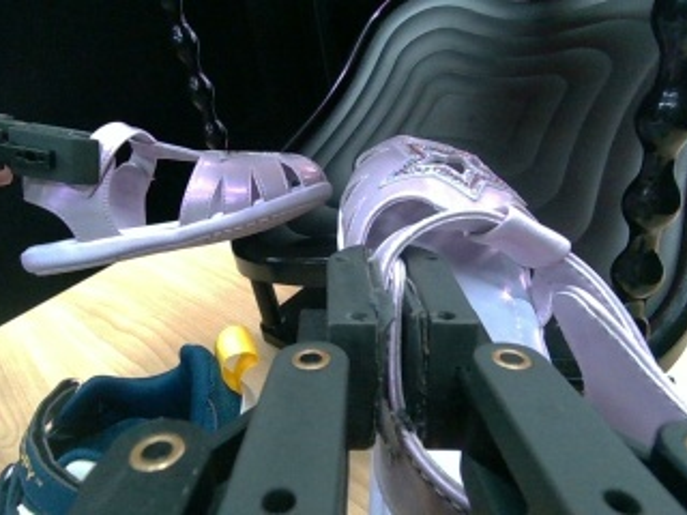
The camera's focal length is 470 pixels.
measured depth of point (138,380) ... 263 millimetres
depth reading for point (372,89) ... 364 millimetres
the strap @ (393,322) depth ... 89 millimetres
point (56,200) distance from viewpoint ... 244 millimetres
